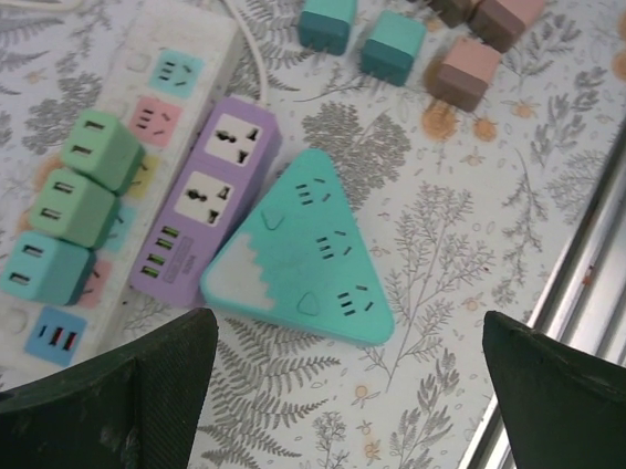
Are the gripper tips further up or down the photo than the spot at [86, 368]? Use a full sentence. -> The gripper tips are further up in the photo.
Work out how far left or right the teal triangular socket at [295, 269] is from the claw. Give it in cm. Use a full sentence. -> Laterally, the teal triangular socket at [295, 269] lies away from the gripper tips by 3.6cm left.
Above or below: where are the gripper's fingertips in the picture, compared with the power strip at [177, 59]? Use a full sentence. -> The gripper's fingertips appear below the power strip at [177, 59] in the picture.
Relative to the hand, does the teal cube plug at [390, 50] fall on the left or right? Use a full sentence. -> Horizontally, the teal cube plug at [390, 50] is offset from the gripper to the right.
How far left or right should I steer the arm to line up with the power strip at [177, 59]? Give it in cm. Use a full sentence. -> The side-to-side move that centers the gripper on the power strip at [177, 59] is 13.2cm left.
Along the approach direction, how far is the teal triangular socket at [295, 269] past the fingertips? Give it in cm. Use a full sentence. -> In the gripper's forward direction, the gap from the tips to the teal triangular socket at [295, 269] measures 10.6cm.
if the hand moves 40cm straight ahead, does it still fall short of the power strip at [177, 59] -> no
